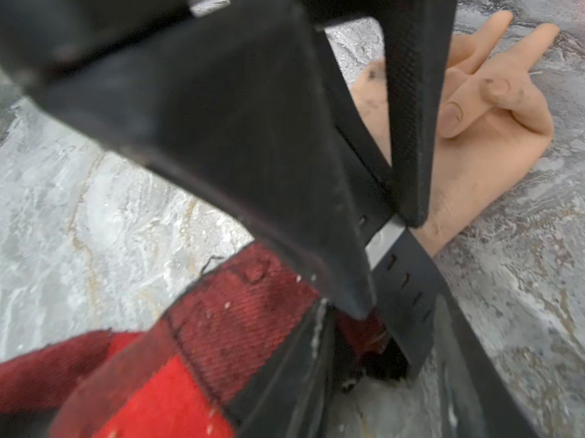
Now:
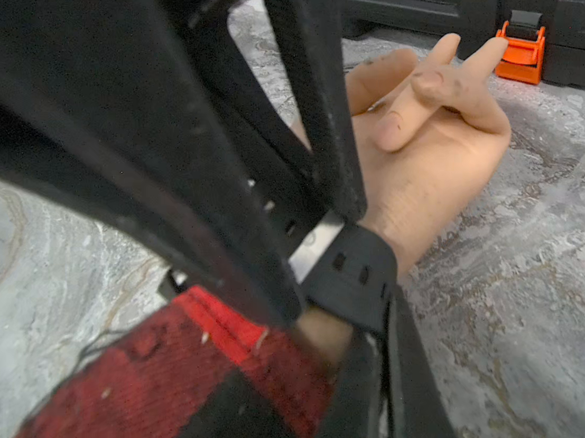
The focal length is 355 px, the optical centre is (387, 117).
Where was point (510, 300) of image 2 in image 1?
[582, 236]
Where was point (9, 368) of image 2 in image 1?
[112, 238]
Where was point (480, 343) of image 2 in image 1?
[546, 273]
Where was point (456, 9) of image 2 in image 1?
out of view
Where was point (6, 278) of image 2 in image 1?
[102, 163]
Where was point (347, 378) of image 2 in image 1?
on the gripper
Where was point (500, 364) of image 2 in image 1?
[567, 296]
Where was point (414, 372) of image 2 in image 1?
on the gripper
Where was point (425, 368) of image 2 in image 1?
on the gripper
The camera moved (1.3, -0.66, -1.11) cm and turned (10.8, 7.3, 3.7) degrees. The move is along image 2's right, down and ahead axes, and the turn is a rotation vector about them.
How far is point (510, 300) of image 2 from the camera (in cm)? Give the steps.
In image 1: (582, 236)
Lens distortion: small, but non-square pixels can throw off triangulation
Depth ≈ 16.9 cm
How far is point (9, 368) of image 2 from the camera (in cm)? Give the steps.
In image 1: (112, 238)
Lens distortion: small, but non-square pixels can throw off triangulation
Depth ≈ 16.0 cm
